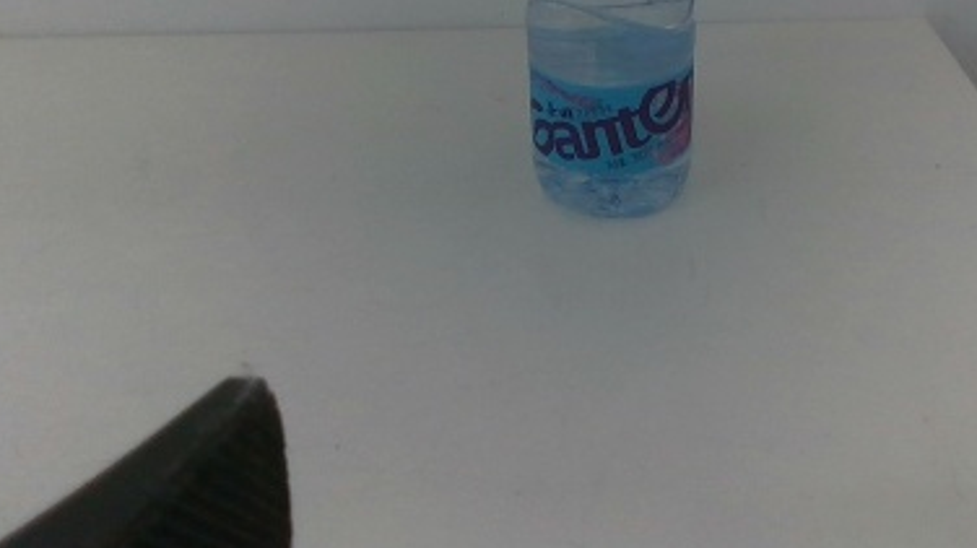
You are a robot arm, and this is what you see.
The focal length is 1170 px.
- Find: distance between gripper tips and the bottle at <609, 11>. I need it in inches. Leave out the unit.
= 12.3
